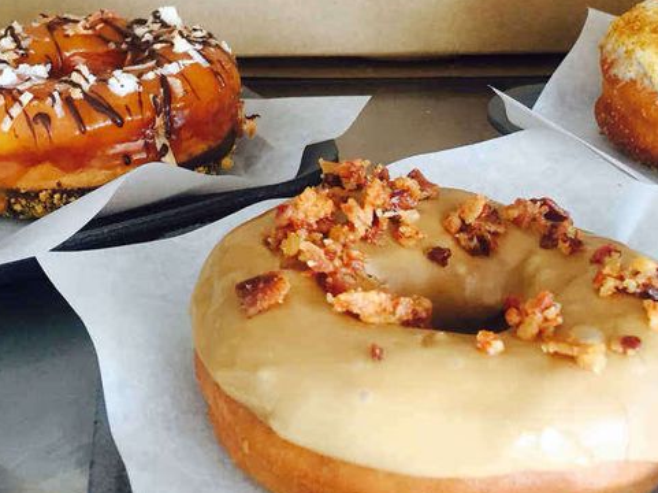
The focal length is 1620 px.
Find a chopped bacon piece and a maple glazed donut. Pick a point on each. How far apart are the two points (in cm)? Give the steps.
Chopped bacon piece: pixel (383, 307), depth ≈ 30.9 cm
Maple glazed donut: pixel (445, 358), depth ≈ 29.3 cm
Difference in the image plane ≈ 1.4 cm
Depth difference = 30.9 - 29.3 = 1.6 cm
Straight-line distance = √(difference in the image plane² + depth difference²) = √(1.4² + 1.6²) = 2.1 cm
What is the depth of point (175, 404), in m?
0.323
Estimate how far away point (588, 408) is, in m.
0.288
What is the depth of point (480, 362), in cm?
29.2
